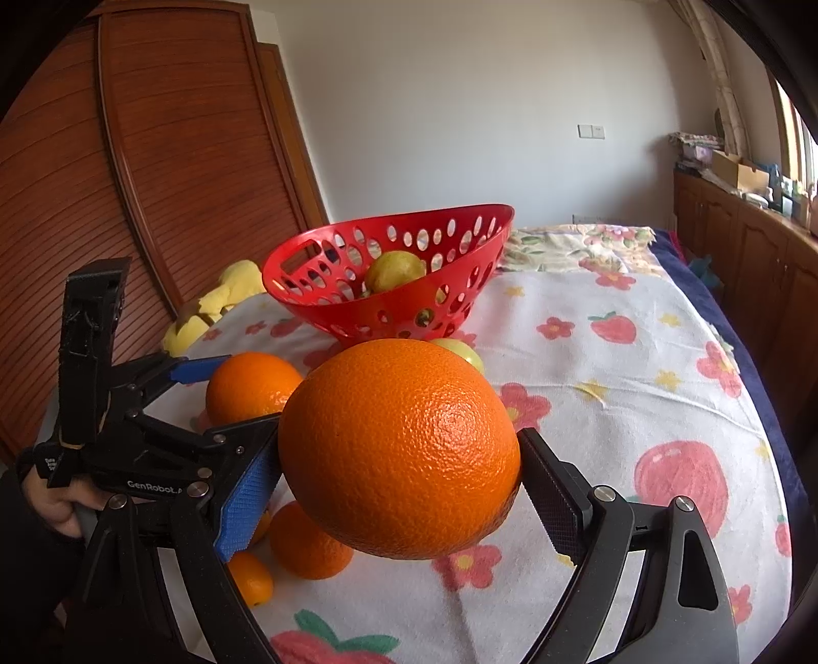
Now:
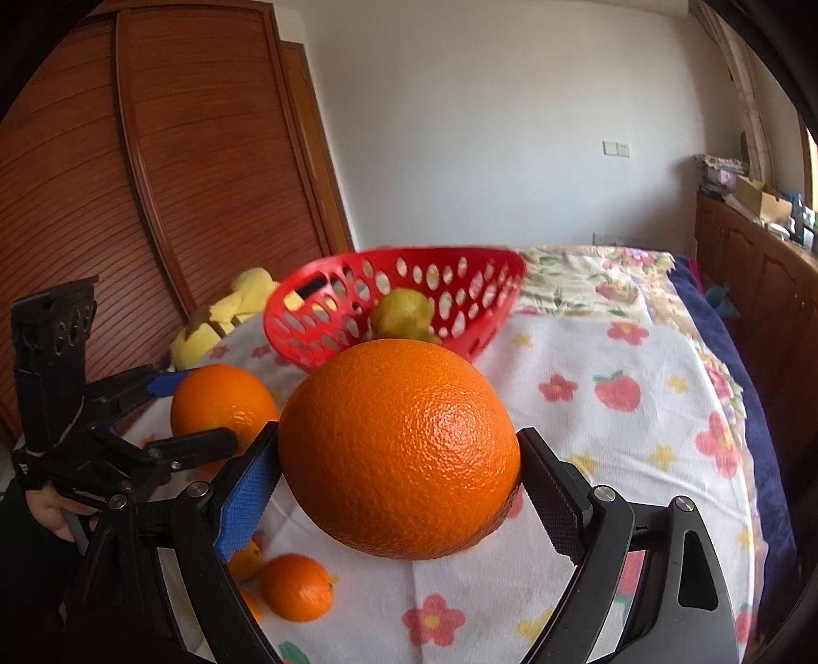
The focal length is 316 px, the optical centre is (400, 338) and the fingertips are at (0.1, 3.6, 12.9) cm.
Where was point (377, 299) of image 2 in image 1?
[369, 264]
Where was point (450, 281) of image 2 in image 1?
[439, 242]
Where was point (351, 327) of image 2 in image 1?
[346, 293]
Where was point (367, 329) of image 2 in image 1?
[362, 291]
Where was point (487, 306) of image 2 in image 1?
[478, 257]
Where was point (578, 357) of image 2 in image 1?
[570, 302]
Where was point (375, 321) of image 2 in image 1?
[369, 282]
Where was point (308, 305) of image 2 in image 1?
[304, 271]
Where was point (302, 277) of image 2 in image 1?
[296, 245]
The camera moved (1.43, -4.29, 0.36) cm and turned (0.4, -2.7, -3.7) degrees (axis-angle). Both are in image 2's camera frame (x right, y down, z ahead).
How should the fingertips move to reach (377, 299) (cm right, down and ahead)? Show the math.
Same point in image 1: (369, 264)
Lens distortion: small
With the camera's turn undone = (369, 264) rotated by (-0.4, 2.7, 3.7) degrees = (389, 265)
Disparity in y = 265 - 299 = -34 px
Pixels from centre = 265 - 338 = -73 px
Depth = (focal length · move down - pixels from centre · move ahead) / disparity = (316 · (-4.29) - (-73) · 0.36) / (-34) = (-1355.64 - (-26.28)) / (-34) = -1329.36 / (-34) = 39.1 cm
Right of the camera = (x - centre x) · depth / focal length = (377 - 400) · 39.1 / 316 = -2.8 cm
Down from the camera = (y - centre y) · depth / focal length = (299 - 338) · 39.1 / 316 = -4.8 cm
Offset = (right, down, depth) - fingertips = (-2.8, -4.8, 39.1) - (0.1, 3.6, 12.9) = (-2.9, -8.4, 26.2) cm
If I closed now, would that point be between the fingertips? no
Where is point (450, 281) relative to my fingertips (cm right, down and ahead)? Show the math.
Same point in image 1: (439, 242)
Lens distortion: too large to triangulate
Depth ≈ 35.7 cm
Right of the camera = (x - centre x) · depth / focal length = (450 - 400) · 35.7 / 316 = 5.6 cm
Down from the camera = (y - centre y) · depth / focal length = (281 - 338) · 35.7 / 316 = -6.4 cm
Offset = (right, down, depth) - fingertips = (5.6, -6.4, 35.7) - (0.1, 3.6, 12.9) = (5.5, -10.0, 22.8) cm
If I closed now, would that point be between the fingertips? no
